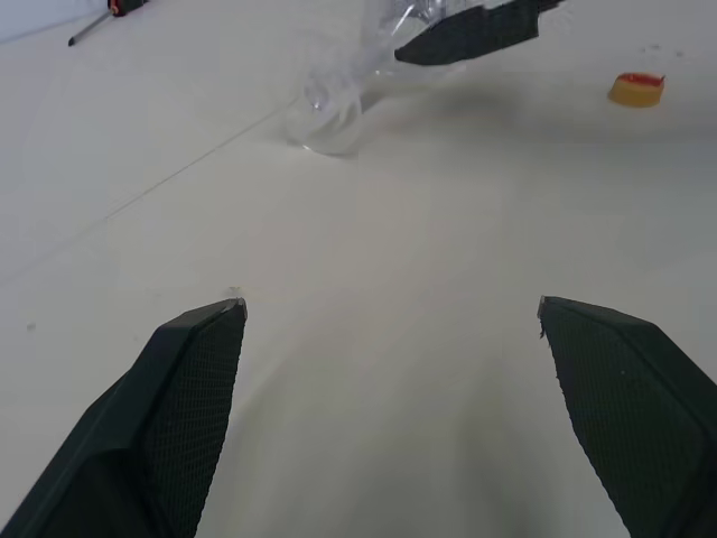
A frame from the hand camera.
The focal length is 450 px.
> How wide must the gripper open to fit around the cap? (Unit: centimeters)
Roughly 2 centimetres.
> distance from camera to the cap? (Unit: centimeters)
Roughly 29 centimetres.
